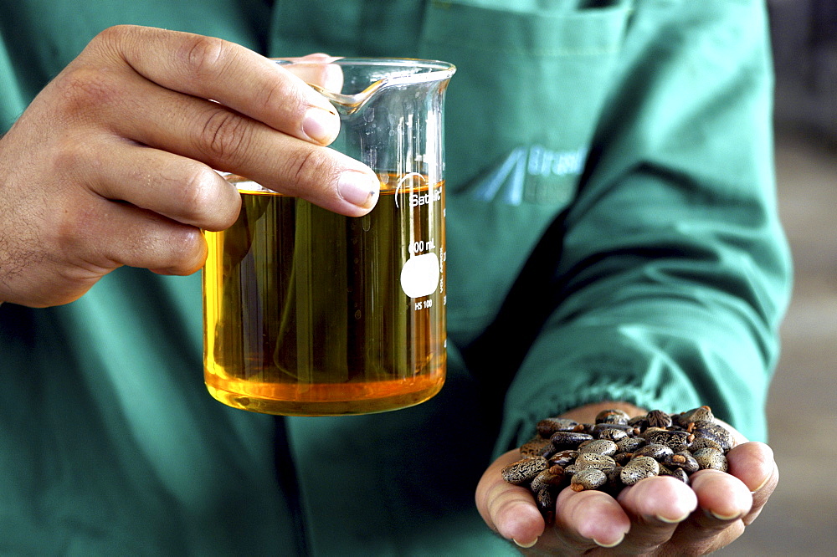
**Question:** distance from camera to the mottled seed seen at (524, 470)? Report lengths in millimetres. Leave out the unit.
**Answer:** 437

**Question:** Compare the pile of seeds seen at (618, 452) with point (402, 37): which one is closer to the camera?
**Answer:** pile of seeds seen at (618, 452)

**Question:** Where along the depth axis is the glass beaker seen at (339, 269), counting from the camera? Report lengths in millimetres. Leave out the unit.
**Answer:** 398

